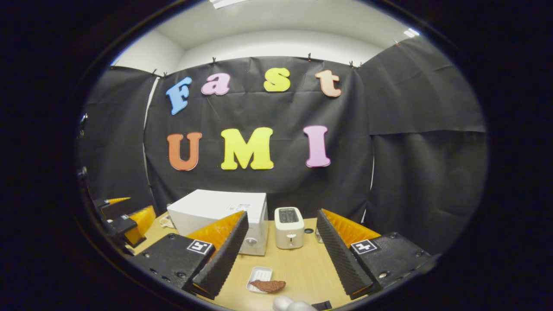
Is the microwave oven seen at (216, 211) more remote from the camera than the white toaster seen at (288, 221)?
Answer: No.
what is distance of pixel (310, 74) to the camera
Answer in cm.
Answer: From the viewpoint of this photo, pixel (310, 74) is 87.1cm away.
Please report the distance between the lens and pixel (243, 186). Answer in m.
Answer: The z-distance from the camera to pixel (243, 186) is 0.900m.
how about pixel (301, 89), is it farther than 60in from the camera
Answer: No.
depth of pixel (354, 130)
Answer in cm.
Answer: The camera is separated from pixel (354, 130) by 87.9cm.
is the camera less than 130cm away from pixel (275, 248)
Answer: Yes.
